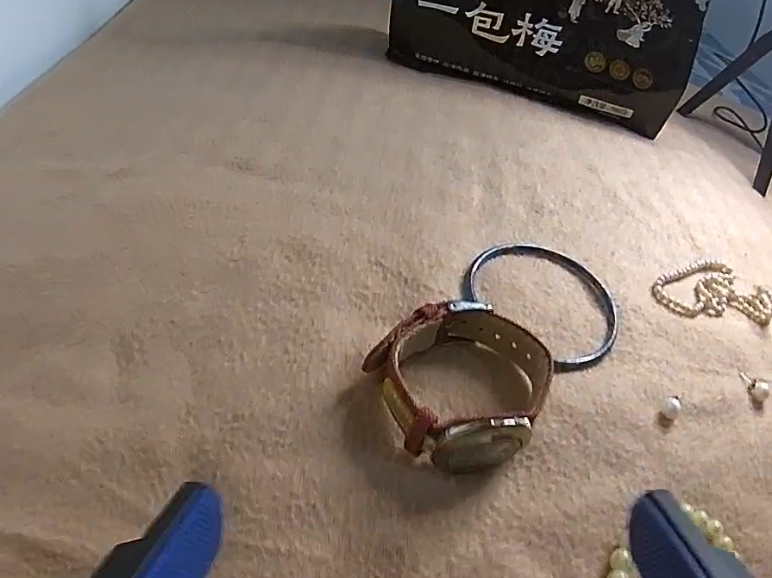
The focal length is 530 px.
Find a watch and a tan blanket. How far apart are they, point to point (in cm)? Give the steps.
Watch: pixel (486, 440), depth ≈ 15.7 cm
Tan blanket: pixel (147, 284), depth ≈ 18.5 cm
Gap across the image ≈ 13.6 cm
Depth gap = 18.5 − 15.7 = 2.8 cm
Total distance = √(gap across the image² + depth gap²) = √(13.6² + 2.8²) = 13.9 cm
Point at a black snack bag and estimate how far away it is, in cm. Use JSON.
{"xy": [544, 4], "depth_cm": 32.7}
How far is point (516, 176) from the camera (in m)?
0.29
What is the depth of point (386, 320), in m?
0.20
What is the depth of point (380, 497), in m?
0.16
